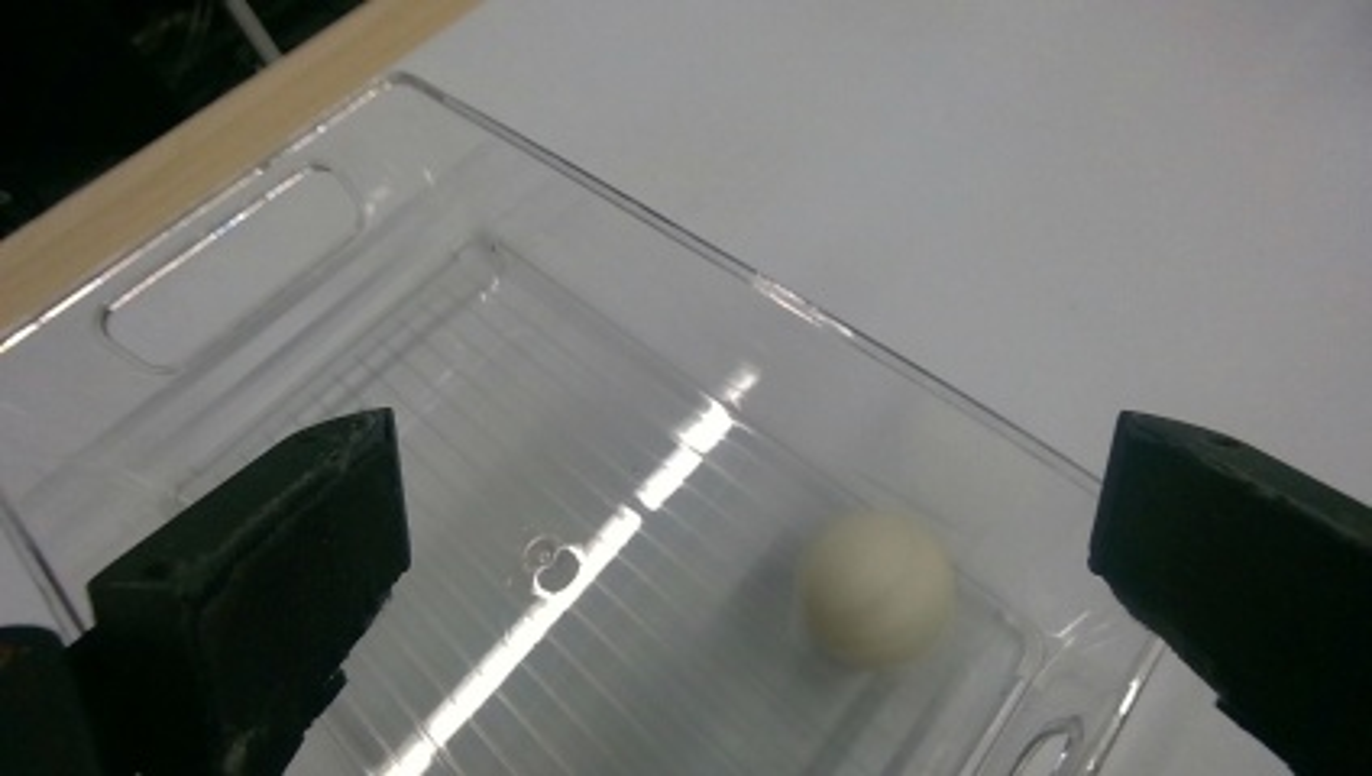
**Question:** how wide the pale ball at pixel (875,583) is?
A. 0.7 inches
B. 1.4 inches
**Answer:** B

